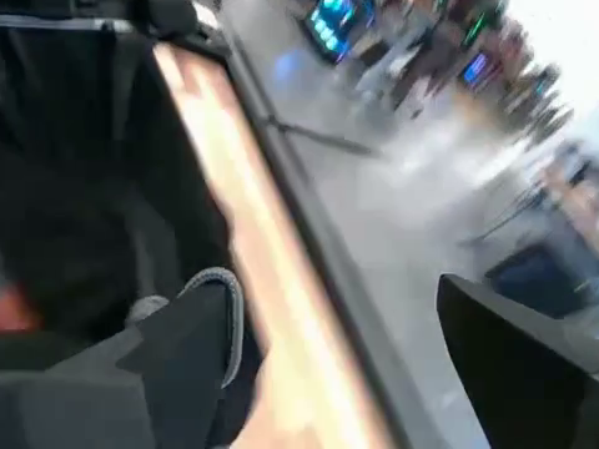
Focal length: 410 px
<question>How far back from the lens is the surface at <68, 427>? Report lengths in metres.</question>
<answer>0.038</answer>
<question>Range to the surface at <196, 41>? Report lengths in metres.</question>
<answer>0.679</answer>
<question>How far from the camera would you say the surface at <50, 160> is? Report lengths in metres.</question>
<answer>0.290</answer>
